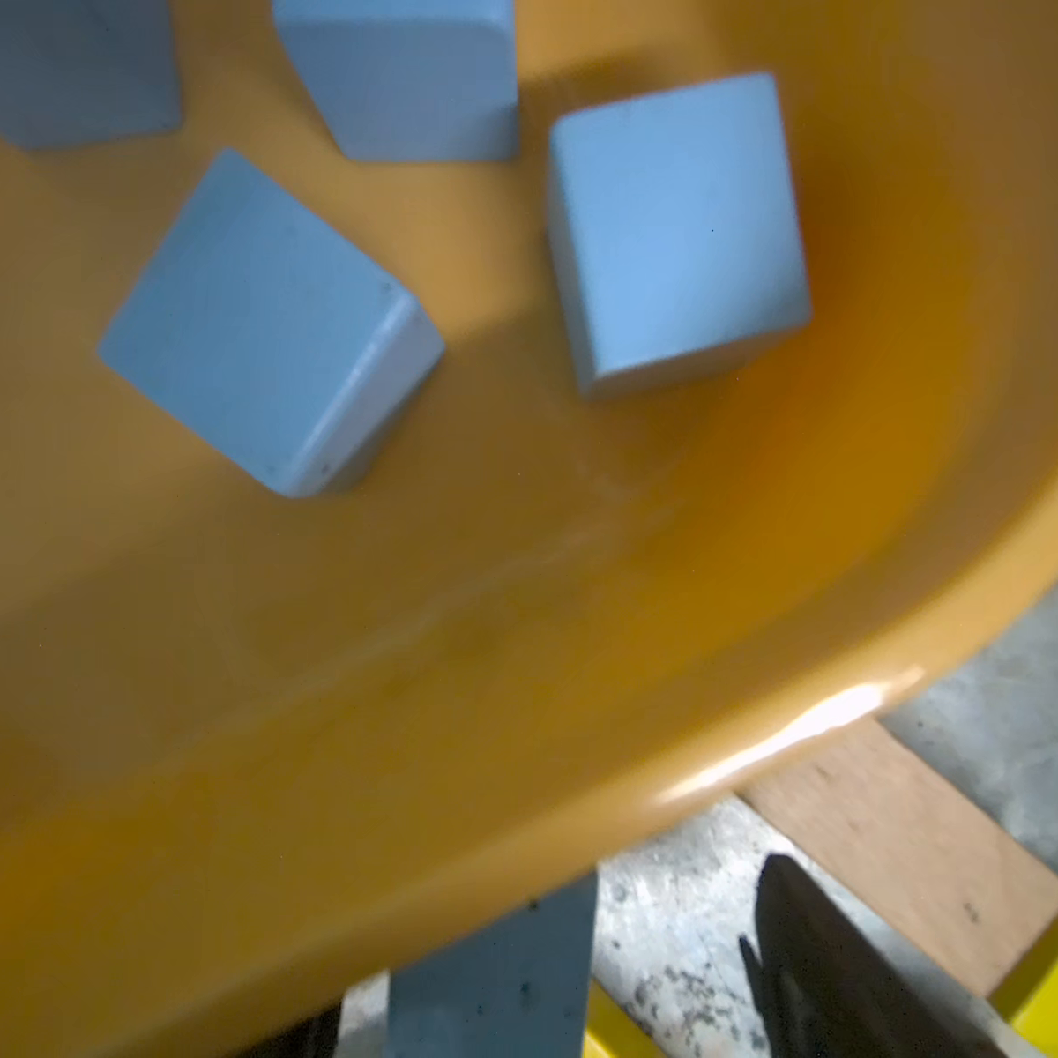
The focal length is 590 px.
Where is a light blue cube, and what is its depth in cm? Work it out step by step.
Position in the image: (270, 336)
Endpoints: (200, 436), (346, 240)
Span in the image = sqrt((346 - 200)**2 + (436 - 240)**2) = 244 px
True span ~ 3.0 cm
Distance from the camera = focal length * true span / span in the image = 590 * 3.0 / 244 = 7.3 cm
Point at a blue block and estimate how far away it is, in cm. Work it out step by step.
Position in the image: (405, 68)
Endpoints: (303, 81), (517, 81)
Span in the image = 517 - 303 = 214 px
True span ~ 3.0 cm
Distance from the camera = focal length * true span / span in the image = 590 * 3.0 / 214 = 8.3 cm
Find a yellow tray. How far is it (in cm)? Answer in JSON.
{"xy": [152, 740], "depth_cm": 11.0}
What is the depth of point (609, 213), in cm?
7.7
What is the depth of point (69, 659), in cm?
10.9
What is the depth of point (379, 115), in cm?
9.0
